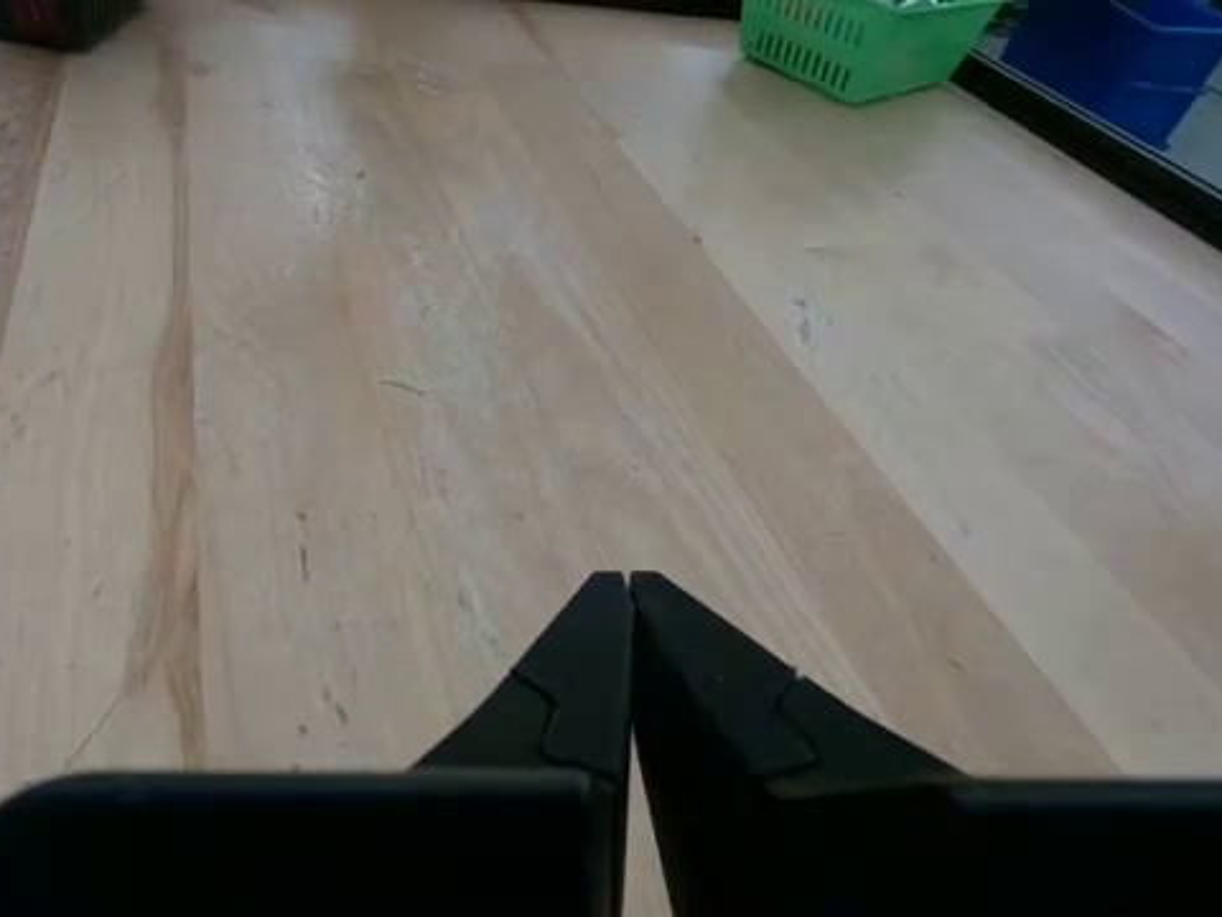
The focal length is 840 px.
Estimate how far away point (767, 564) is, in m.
0.210
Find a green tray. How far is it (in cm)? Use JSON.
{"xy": [864, 49], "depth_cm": 46.7}
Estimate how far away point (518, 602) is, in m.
0.189
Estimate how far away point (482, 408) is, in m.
0.235
